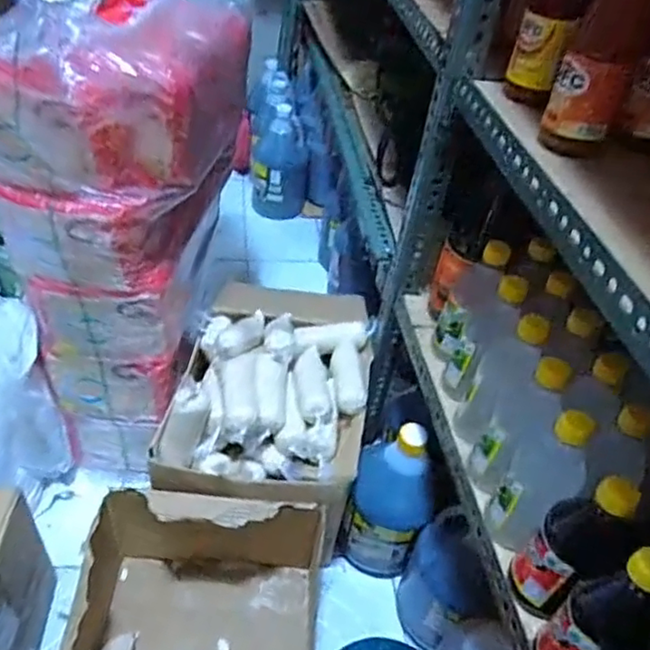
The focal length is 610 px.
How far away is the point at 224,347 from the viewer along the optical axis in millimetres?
931

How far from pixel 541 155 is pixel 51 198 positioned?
22.11 inches

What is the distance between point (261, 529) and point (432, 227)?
57.2cm

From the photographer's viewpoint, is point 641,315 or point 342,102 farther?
point 342,102

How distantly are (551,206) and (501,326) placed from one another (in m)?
0.197

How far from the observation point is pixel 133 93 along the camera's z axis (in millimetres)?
692

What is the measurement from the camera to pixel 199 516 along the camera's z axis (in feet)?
2.594

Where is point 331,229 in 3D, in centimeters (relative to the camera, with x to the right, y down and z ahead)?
(1.5, -22.3, 144.0)

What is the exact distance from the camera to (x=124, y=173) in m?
0.755

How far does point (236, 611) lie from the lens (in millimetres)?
916

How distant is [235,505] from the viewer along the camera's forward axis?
2.642ft

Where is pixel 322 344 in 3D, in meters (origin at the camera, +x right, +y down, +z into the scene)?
(-0.004, 0.033, 0.999)

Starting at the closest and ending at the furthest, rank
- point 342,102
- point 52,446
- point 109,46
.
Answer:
1. point 109,46
2. point 52,446
3. point 342,102

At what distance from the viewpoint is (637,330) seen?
396 mm

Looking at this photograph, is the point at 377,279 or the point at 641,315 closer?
the point at 641,315

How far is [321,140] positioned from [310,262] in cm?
33.5

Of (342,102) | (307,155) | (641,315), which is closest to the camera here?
(641,315)

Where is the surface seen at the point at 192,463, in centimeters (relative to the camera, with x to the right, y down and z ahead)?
(-18.4, 19.2, 82.7)

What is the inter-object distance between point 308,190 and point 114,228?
995 mm

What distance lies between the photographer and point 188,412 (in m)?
0.811

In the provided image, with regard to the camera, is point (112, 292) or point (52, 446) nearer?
point (112, 292)

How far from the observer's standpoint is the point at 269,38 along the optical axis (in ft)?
6.035

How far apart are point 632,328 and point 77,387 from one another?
30.97 inches
